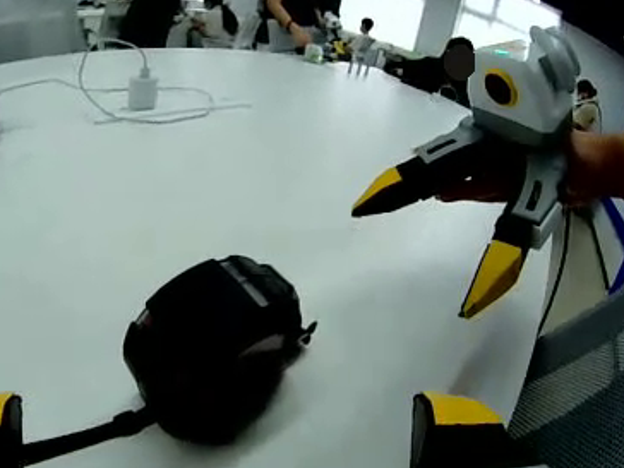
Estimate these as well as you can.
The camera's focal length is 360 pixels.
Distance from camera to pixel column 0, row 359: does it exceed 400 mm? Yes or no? no
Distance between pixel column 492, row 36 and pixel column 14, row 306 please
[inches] 222.7 in
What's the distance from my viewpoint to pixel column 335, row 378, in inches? 8.8 in
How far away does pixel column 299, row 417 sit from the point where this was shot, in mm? 193 mm
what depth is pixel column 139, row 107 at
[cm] 48.7 cm
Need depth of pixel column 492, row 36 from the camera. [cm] 415.5 cm
